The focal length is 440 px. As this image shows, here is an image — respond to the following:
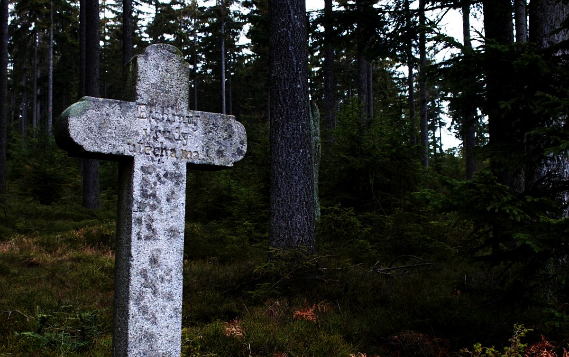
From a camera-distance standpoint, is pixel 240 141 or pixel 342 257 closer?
pixel 240 141

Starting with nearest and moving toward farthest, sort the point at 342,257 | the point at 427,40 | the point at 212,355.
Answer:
the point at 212,355 < the point at 427,40 < the point at 342,257

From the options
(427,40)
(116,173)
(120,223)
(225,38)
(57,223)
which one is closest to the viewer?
(120,223)

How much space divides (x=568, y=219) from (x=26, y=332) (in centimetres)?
527

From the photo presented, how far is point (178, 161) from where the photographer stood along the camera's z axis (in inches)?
133

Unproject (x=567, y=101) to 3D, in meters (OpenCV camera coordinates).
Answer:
(2.44, -0.66, 3.76)

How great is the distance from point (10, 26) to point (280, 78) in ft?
124

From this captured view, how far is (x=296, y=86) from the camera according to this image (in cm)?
724

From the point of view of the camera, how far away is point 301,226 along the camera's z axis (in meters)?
6.87

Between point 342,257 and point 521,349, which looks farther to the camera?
point 342,257

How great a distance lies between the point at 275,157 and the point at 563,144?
4.24 meters

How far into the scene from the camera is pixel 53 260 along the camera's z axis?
805 cm

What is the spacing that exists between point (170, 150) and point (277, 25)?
4.70 metres

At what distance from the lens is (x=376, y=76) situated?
29578 millimetres

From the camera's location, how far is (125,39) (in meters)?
16.2

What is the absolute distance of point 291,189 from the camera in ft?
22.7

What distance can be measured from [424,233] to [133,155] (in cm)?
804

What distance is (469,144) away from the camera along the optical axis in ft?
64.7

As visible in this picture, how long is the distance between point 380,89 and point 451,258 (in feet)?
72.5

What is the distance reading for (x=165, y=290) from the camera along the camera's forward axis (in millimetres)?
3230

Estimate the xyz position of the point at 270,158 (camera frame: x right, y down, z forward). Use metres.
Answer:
(-0.22, -0.32, 7.14)

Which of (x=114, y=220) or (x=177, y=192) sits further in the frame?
(x=114, y=220)

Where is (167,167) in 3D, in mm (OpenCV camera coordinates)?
(-893, -85, 3314)
